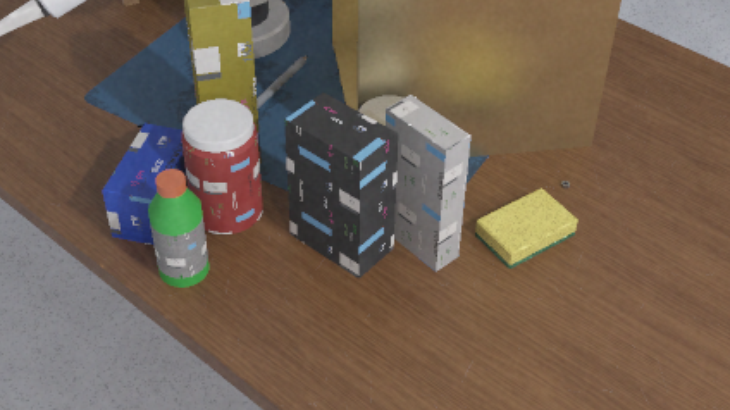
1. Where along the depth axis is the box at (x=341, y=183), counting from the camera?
roughly 1.075 metres
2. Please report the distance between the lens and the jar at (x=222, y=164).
roughly 1.118 metres
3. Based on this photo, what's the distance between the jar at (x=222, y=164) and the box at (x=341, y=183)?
roughly 0.136 metres
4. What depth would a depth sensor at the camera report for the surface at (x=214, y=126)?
roughly 1.120 metres
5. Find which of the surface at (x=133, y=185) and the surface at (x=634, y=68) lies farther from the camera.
the surface at (x=634, y=68)
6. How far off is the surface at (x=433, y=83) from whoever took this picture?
roughly 1.209 metres
